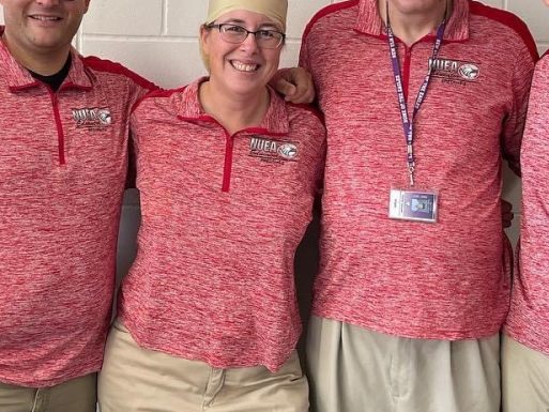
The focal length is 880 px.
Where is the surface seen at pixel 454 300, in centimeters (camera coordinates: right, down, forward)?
(41, 21, 205)

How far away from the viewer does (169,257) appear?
2.00 metres

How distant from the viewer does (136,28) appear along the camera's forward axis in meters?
2.40

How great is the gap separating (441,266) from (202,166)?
23.2 inches

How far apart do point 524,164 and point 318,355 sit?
0.67 m

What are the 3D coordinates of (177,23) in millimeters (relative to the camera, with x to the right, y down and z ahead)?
(-270, -508, 2399)

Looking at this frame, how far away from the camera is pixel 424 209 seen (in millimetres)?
2042

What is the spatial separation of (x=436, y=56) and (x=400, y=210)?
1.25ft

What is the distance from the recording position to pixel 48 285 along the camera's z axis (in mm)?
1956

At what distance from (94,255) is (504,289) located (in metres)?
0.98

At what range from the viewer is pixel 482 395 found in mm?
2160

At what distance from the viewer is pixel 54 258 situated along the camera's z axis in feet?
6.42

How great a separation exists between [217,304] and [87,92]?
0.58 meters

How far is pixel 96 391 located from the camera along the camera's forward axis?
2155 millimetres

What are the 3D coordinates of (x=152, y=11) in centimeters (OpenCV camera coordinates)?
(-34, -54, 239)

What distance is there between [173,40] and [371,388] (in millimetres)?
1065

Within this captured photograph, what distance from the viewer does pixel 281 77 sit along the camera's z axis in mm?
2168

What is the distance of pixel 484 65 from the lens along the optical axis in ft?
7.00
